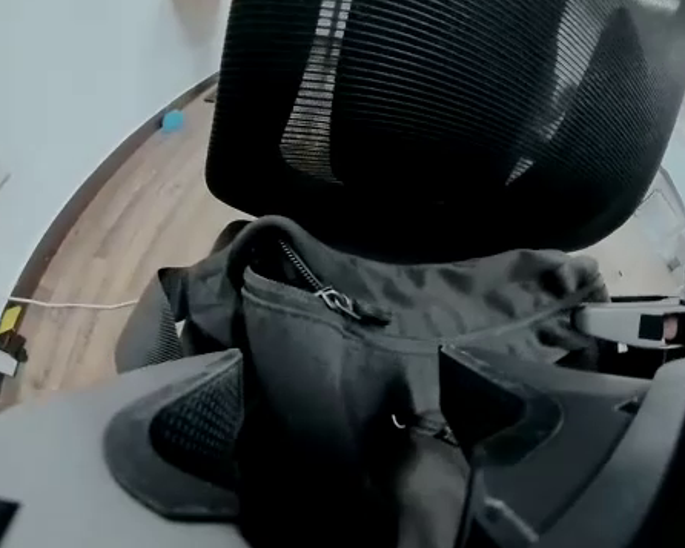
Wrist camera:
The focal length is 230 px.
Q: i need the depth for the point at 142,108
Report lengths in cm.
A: Close to 64.3 centimetres.
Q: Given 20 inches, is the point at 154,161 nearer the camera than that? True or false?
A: False
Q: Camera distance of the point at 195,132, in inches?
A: It's about 33.0 inches away.
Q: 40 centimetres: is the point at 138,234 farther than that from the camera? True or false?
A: True
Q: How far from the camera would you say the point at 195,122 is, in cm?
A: Close to 87.4 centimetres.
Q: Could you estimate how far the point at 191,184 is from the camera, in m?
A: I'd estimate 0.709 metres.
